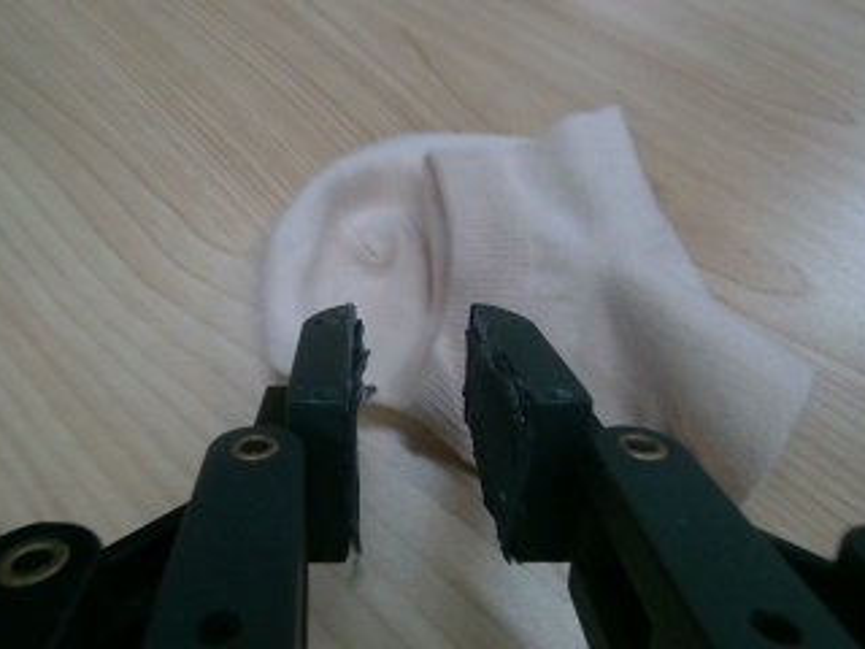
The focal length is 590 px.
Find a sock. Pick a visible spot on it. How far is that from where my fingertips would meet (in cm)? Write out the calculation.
Where the fingertips would meet: at (413, 358), depth: about 11.2 cm
Sock: at (444, 223), depth: about 13.5 cm
Ahead = object depth - fingertip depth = 13.5 - 11.2 = 2.3 cm
Right of the fingertips: about 0.9 cm
Down from the fingertips: about -3.0 cm
Straight-line distance = sqrt(ahead^2 + right^2 + down^2) = sqrt(2.3^2 + 0.9^2 + (-3.0)^2) = 3.9 cm
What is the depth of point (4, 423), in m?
0.13
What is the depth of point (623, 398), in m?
0.12
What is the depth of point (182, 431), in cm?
12.9
